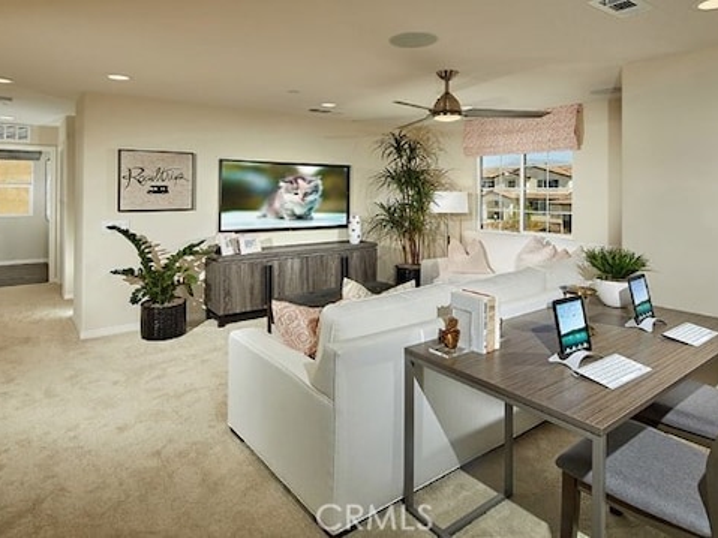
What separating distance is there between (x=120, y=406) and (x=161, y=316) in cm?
153

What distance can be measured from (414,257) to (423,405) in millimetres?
4672

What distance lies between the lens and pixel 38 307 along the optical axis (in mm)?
5993

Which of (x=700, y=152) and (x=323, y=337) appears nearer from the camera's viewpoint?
(x=323, y=337)

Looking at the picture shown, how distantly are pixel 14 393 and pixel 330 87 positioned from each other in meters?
3.42

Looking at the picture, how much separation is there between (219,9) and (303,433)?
2.16 m

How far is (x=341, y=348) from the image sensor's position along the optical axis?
6.50 ft

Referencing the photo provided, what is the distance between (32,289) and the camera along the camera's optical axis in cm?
702

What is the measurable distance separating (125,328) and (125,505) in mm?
3170

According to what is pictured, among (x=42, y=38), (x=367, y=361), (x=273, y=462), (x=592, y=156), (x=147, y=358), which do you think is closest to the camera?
(x=367, y=361)

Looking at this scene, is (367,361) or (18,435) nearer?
(367,361)

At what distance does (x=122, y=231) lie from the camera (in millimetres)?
4649

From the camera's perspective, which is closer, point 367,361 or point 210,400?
point 367,361

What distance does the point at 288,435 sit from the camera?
7.48 ft

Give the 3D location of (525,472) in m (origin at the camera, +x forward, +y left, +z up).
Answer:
(2.51, -0.83, -1.02)

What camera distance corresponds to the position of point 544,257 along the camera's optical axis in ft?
16.5

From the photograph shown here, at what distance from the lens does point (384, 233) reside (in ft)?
23.1

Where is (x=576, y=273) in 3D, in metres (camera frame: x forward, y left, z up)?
(3.55, -1.53, -0.03)

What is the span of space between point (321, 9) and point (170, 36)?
3.47ft

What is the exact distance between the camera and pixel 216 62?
3580 mm

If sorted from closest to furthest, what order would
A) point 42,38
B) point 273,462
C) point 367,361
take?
point 367,361 → point 273,462 → point 42,38

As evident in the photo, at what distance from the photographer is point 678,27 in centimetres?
280

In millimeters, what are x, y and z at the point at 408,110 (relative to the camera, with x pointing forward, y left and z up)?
(5618, -554, 1786)
